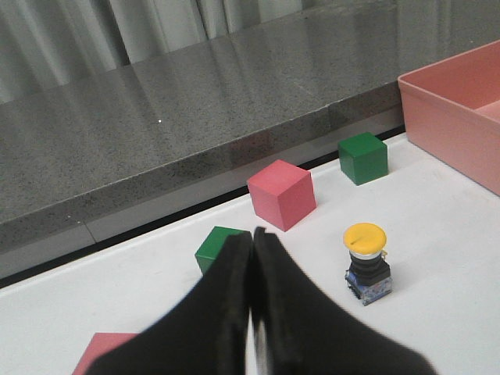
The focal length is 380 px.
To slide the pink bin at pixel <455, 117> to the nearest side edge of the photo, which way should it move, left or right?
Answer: right
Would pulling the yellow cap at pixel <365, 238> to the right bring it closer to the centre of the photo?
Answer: no
